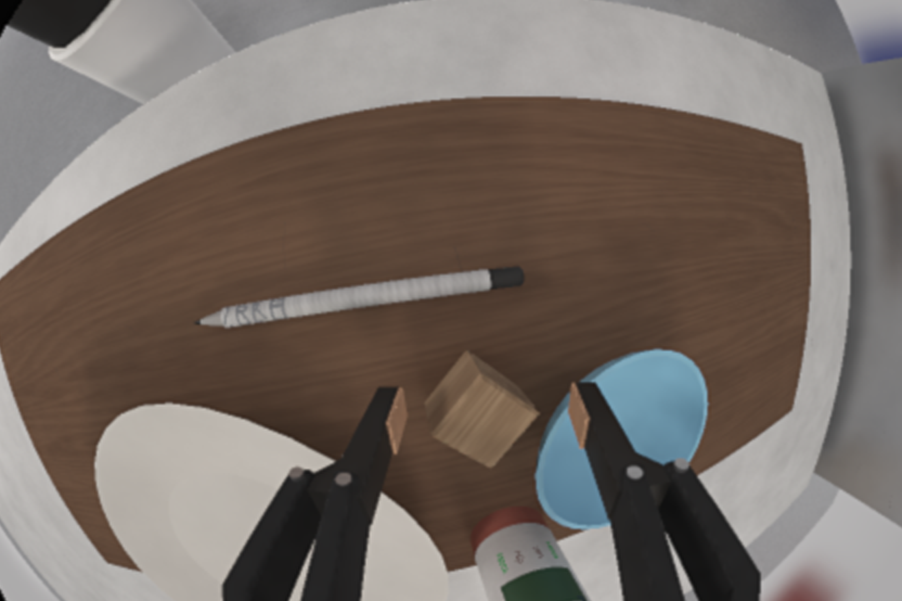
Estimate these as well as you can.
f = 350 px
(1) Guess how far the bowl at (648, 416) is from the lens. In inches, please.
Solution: Estimated at 7.2 inches.
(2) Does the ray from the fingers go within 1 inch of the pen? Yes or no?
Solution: No
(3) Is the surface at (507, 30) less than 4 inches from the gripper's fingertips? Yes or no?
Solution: No
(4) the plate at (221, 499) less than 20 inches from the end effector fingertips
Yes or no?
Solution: Yes
